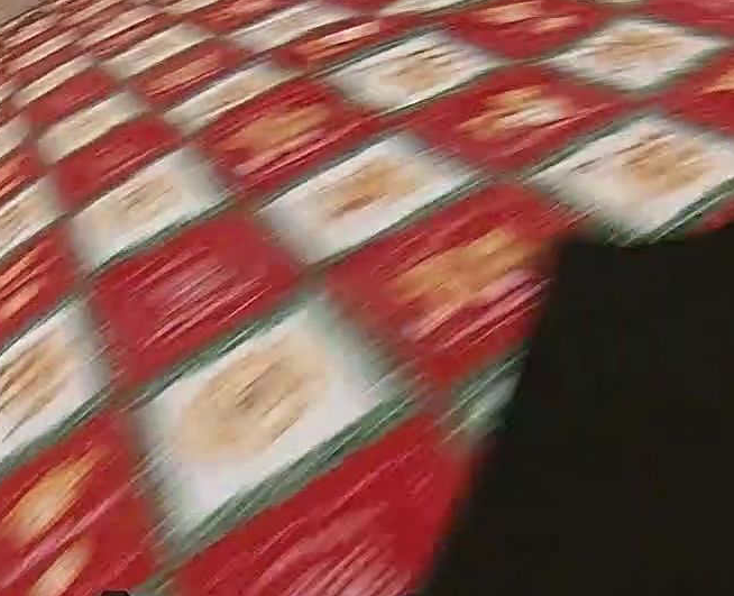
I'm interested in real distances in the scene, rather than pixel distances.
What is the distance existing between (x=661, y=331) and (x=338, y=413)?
0.102m

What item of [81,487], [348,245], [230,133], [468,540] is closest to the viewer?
[468,540]

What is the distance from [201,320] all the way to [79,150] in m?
0.265

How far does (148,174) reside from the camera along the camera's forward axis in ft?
1.306

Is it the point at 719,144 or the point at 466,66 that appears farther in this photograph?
the point at 466,66

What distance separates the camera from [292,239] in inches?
11.96

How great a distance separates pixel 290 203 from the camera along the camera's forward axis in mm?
327

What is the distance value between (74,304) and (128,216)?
0.220ft

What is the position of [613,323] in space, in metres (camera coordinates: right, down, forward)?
(0.074, 0.005, 0.198)

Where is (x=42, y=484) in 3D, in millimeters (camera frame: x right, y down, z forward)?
(-127, 70, 242)

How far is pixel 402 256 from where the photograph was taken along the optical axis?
266mm

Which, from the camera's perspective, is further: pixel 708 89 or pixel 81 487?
pixel 708 89

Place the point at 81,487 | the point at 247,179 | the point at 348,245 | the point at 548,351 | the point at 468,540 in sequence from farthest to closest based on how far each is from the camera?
the point at 247,179, the point at 348,245, the point at 81,487, the point at 548,351, the point at 468,540

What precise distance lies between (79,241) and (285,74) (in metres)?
0.179

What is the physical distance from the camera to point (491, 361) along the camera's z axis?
205 mm

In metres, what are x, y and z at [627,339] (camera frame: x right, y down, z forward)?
(0.076, 0.010, 0.192)

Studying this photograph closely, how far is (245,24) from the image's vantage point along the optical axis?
0.562 m

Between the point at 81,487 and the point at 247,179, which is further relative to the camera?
the point at 247,179

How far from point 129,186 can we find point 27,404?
0.163 metres

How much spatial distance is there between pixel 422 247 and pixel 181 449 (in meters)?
0.118

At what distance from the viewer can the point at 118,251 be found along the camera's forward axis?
345 mm

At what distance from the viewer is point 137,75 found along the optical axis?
550 millimetres

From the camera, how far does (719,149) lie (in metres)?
0.258
